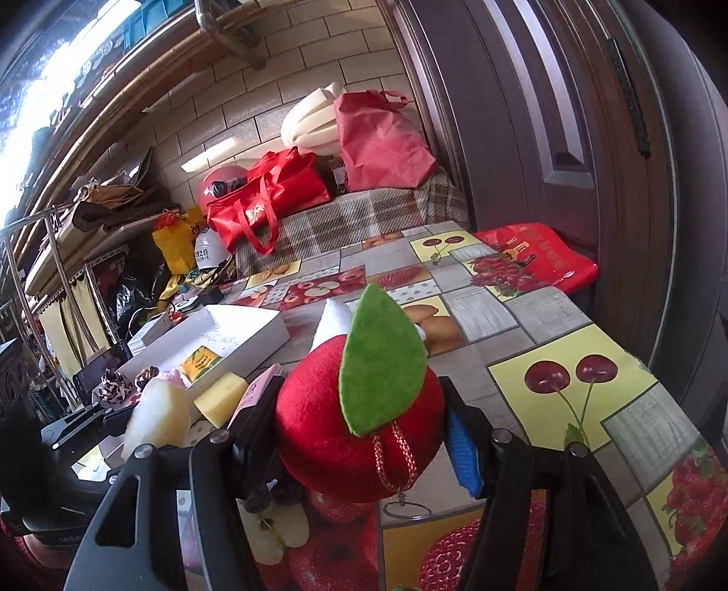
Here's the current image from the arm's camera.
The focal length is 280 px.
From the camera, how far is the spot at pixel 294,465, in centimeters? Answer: About 8.6 cm
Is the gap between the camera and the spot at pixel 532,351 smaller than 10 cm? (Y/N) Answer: N
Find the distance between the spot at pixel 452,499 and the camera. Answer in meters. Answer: About 0.133 m
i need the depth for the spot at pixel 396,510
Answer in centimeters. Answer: About 13.7 cm
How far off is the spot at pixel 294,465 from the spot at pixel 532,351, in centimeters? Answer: About 22.1 cm
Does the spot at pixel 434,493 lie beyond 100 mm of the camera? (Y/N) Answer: Y
